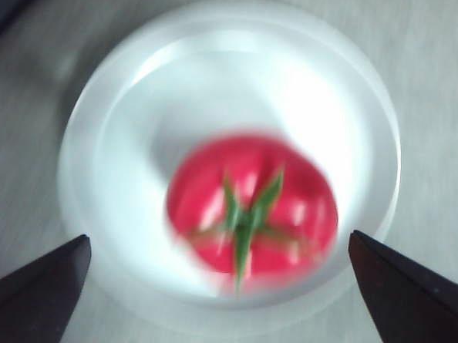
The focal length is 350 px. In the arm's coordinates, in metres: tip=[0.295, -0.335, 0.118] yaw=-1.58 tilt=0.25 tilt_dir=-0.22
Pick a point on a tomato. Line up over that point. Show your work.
Tomato: pixel (252, 207)
Where the gripper would land: (220, 219)
Error right in the image ≈ 0.014 m
Error up in the image ≈ 0.005 m
Image right, in the arm's axes = (cos(yaw), sin(yaw)) = (cos(-1.58), sin(-1.58)) = (-0.009, -1.000)
Image up, in the arm's axes = (-sin(yaw), cos(yaw)) = (1.000, -0.009)
Move = error right × image right + error up × image up = 0.014 × (-0.009, -1.000) + 0.005 × (1.000, -0.009) = (0.005, -0.014) m
New position = tip + move = (0.295, -0.335) + (0.005, -0.014) = (0.300, -0.349) m
Distance to move = √(0.005² + (-0.014)²) = 0.015 m
Lined up to begin with (within 0.02 m)? 0.015 < 0.02, so yes
